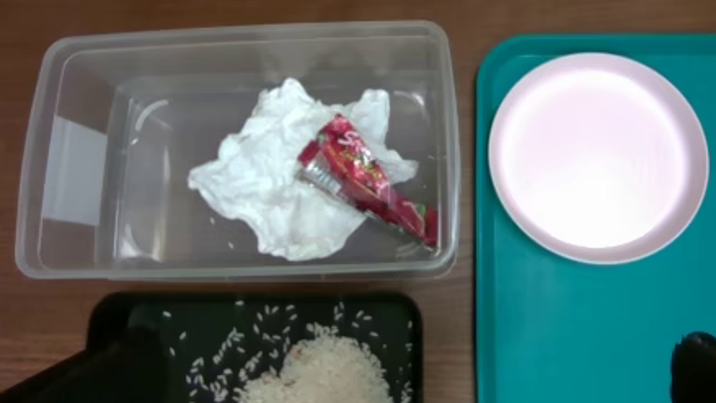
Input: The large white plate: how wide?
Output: 18.8 cm.
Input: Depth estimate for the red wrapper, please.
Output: 42.7 cm.
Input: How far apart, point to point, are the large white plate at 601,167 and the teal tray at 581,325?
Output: 13.8 cm.
